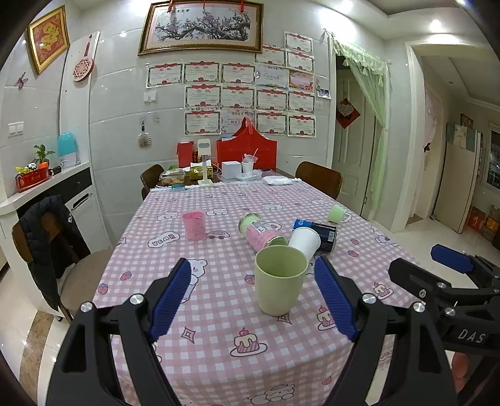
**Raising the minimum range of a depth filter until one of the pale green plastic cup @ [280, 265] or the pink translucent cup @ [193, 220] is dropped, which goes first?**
The pale green plastic cup

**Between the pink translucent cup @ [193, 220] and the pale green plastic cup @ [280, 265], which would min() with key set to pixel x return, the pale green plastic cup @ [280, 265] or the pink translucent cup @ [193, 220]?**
The pink translucent cup

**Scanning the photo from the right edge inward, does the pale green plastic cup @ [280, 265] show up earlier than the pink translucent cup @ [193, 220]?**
Yes

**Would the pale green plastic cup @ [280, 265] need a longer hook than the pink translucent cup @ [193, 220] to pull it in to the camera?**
No

